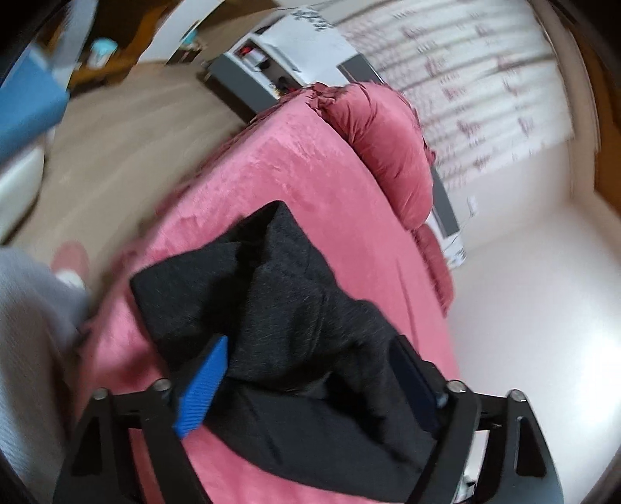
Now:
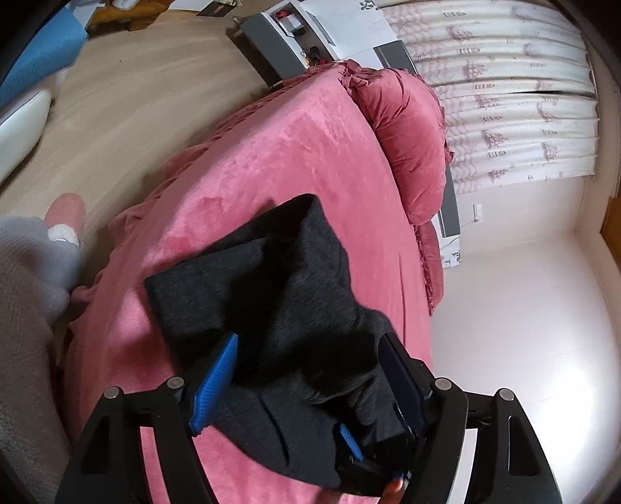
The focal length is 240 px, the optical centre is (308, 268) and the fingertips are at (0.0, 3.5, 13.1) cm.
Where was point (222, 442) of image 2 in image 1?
[214, 443]
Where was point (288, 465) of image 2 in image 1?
[281, 464]
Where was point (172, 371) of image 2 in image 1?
[161, 374]
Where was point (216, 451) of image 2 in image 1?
[208, 452]
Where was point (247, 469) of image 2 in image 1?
[241, 469]
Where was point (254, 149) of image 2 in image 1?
[224, 174]
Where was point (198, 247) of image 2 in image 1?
[177, 254]
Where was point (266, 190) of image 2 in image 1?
[238, 206]
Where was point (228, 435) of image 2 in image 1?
[219, 433]
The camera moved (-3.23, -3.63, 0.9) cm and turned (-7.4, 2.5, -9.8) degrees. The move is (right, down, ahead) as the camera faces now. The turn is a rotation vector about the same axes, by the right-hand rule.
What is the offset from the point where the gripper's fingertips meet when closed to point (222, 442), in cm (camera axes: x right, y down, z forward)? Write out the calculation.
Match in image 1: (214, 443)
Lens distortion: too large to triangulate
Depth by eye: about 12.9 cm
Right of the camera: about -6.1 cm
Down from the camera: about 12.3 cm
From the fingertips = (right, down, depth) - fingertips = (-6.1, 12.3, 12.9) - (0.0, 3.5, 13.1) = (-6.1, 8.8, -0.2) cm
Between the fingers? no
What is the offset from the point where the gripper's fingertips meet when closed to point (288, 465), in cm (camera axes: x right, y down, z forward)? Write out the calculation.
Match in image 1: (281, 464)
Lens distortion: too large to triangulate
Depth by eye: about 14.3 cm
Right of the camera: about -1.6 cm
Down from the camera: about 15.6 cm
From the fingertips = (right, down, depth) - fingertips = (-1.6, 15.6, 14.3) - (0.0, 3.5, 13.1) = (-1.6, 12.1, 1.2) cm
Between the fingers? no
